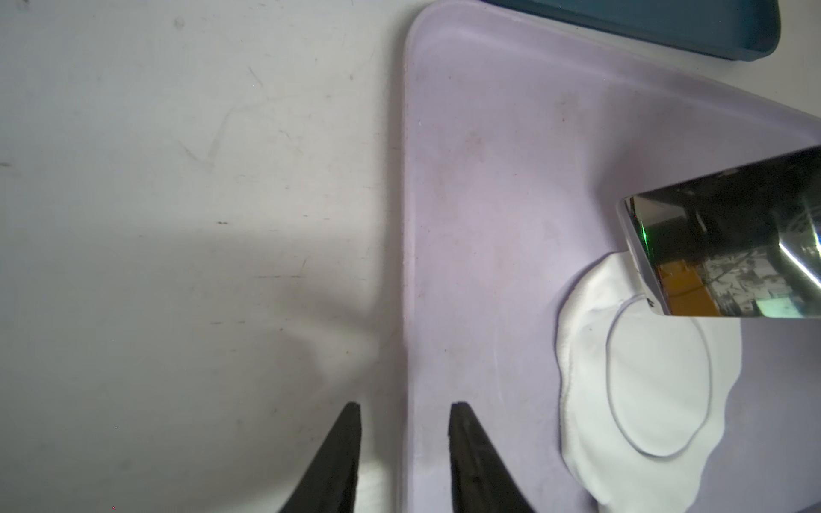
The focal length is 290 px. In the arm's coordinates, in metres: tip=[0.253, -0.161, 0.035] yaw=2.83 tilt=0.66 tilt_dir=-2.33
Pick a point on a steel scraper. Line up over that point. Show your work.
Steel scraper: pixel (728, 239)
Spot straight below the gripper: (387, 389)
Gap right in the image ~ 0.139 m
Gap up in the image ~ 0.057 m
Image right, in the arm's axes = (cos(yaw), sin(yaw)) = (cos(2.83), sin(2.83)) = (-0.952, 0.307)
Image up, in the arm's axes = (-sin(yaw), cos(yaw)) = (-0.307, -0.952)
Move = gap right * image right + gap up * image up = 0.139 * (-0.952, 0.307) + 0.057 * (-0.307, -0.952) = (-0.150, -0.012) m
Target = tip + move = (0.253, -0.161) + (-0.150, -0.012) = (0.103, -0.173) m
Distance to move = sqrt((-0.150)**2 + (-0.012)**2) = 0.150 m
Lined up before moving (within 0.02 m)? 0.150 >= 0.02, so no
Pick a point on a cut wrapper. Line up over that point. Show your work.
Cut wrapper: pixel (658, 381)
Spot straight below the gripper: (387, 389)
Gap right in the image ~ 0.148 m
Gap up in the image ~ -0.009 m, after correcting for the viewing angle (in raw pixels, the point is above the landing spot)
Image right, in the arm's axes = (cos(yaw), sin(yaw)) = (cos(2.83), sin(2.83)) = (-0.952, 0.307)
Image up, in the arm's axes = (-sin(yaw), cos(yaw)) = (-0.307, -0.952)
Move = gap right * image right + gap up * image up = 0.148 * (-0.952, 0.307) + (-0.009) * (-0.307, -0.952) = (-0.138, 0.054) m
Target = tip + move = (0.253, -0.161) + (-0.138, 0.054) = (0.115, -0.107) m
Distance to move = sqrt((-0.138)**2 + 0.054**2) = 0.148 m
Lined up before moving (within 0.02 m)? 0.148 >= 0.02, so no
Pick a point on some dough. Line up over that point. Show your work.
Dough: pixel (581, 399)
Spot straight below the gripper: (387, 389)
Gap right in the image ~ 0.095 m
Gap up in the image ~ -0.012 m
Image right, in the arm's axes = (cos(yaw), sin(yaw)) = (cos(2.83), sin(2.83)) = (-0.952, 0.307)
Image up, in the arm's axes = (-sin(yaw), cos(yaw)) = (-0.307, -0.952)
Move = gap right * image right + gap up * image up = 0.095 * (-0.952, 0.307) + (-0.012) * (-0.307, -0.952) = (-0.087, 0.041) m
Target = tip + move = (0.253, -0.161) + (-0.087, 0.041) = (0.166, -0.120) m
Distance to move = sqrt((-0.087)**2 + 0.041**2) = 0.096 m
Lined up before moving (within 0.02 m)? 0.096 >= 0.02, so no
